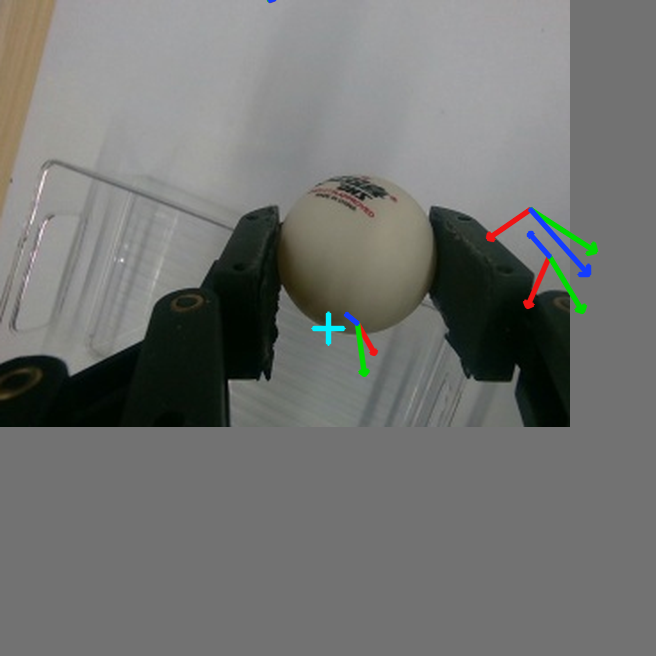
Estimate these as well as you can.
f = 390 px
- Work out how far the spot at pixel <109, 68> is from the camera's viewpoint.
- About 32.6 cm.
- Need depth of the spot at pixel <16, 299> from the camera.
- I'd say 35.7 cm.
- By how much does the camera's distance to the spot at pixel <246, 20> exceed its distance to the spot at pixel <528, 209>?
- 6.4 cm, approximately.
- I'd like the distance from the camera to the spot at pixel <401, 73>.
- 24.5 cm or so.
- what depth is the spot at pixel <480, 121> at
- About 22.9 cm from the camera.
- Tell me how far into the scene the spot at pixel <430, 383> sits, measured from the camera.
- It's about 23.8 cm away.
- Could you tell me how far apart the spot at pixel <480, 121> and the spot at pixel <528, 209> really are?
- Looks like 6.1 cm.
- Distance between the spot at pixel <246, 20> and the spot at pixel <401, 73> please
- Looks like 12.1 cm.
